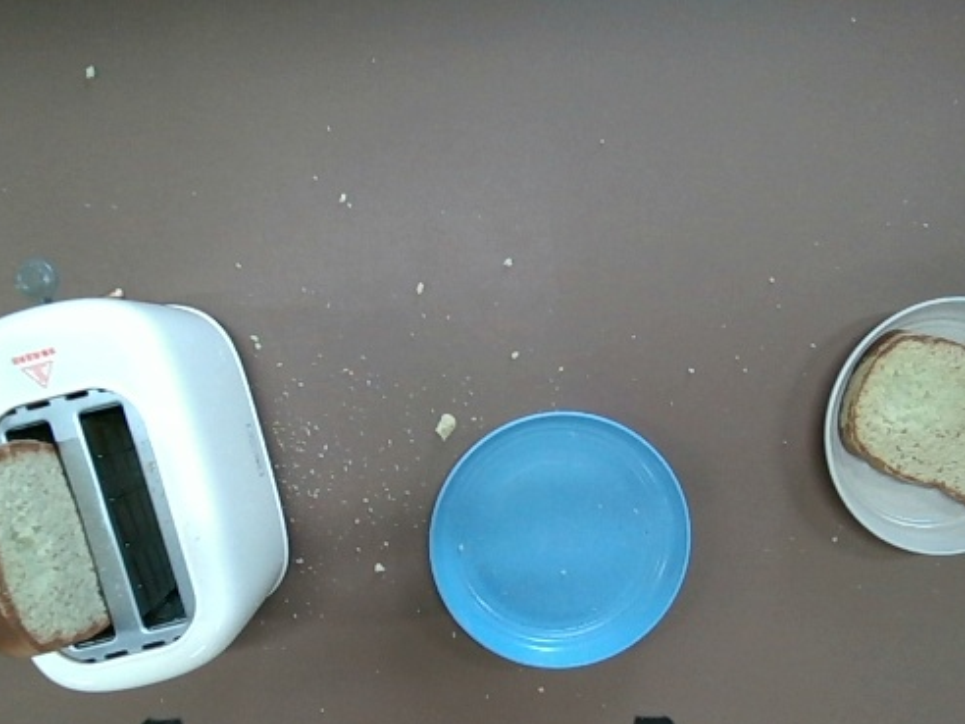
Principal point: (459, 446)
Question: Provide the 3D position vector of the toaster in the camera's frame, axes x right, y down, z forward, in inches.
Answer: -7.1, -1.3, 16.2

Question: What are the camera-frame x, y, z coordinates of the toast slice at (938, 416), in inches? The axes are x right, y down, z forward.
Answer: 14.3, -0.9, 22.6

